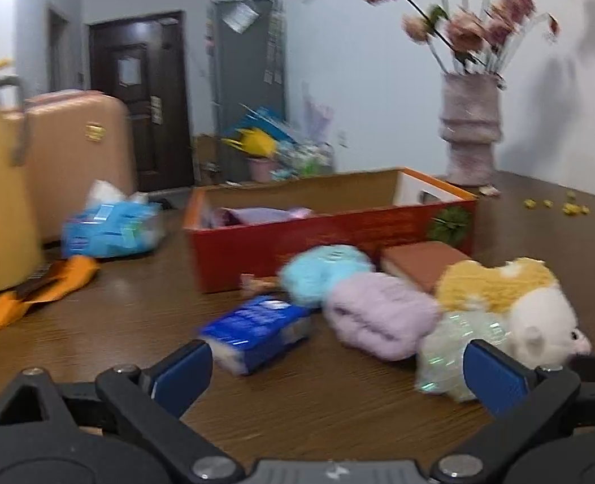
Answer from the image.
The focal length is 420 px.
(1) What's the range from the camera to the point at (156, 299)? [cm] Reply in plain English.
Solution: The camera sees the point at (156, 299) at a depth of 43.4 centimeters.
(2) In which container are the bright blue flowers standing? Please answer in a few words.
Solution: The flowers are pink, in a vase.
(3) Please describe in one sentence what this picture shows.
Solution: A gripper faces a brown table holding a red open box, a small blue package, several soft items and a toy animal, with a vase of flowers and a dark door behind.
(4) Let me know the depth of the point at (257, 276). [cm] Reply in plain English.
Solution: The point at (257, 276) sits 44.5 centimeters from the camera.
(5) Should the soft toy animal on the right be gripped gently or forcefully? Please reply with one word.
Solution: Gently
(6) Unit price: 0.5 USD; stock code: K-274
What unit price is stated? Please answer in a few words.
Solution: 0.5 USD
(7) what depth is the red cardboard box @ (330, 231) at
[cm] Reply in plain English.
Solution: The estimated depth of the red cardboard box @ (330, 231) from the camera is 44.4 centimeters.
